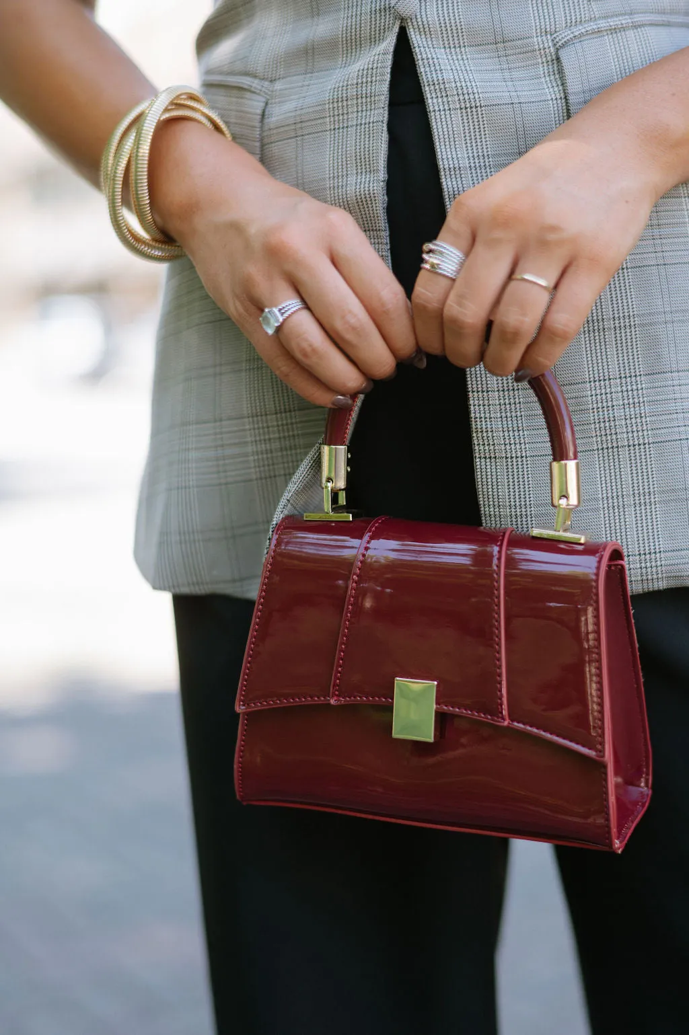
Need depth of the bag flap at pixel [433, 623] from the camera. Give it in centimeters. 71.9
Less than 90 cm from the camera: is that where the square gold clasp plate at pixel [414, 710] is? Reply YES or NO. YES
Camera-to-coiled gold bracelet at pixel [136, 163] range (centimeters)? 76.3
What is the Euclidean distance between the bag flap at pixel [433, 623] and the burgundy patent leather handbag at pixel [447, 668] (centimeters)? 2.2
Let me know the depth of the burgundy patent leather handbag at pixel [447, 668]. Give it in centimeters. 71.5
Depth ordering question: the spot at pixel [263, 845] in front of the spot at pixel [560, 619] relative to the camera? Reply YES or NO. NO
Tell me how far into the scene the gold handle hardware at pixel [562, 501] sits, measured from the camera. Give it in centimeters. 71.9
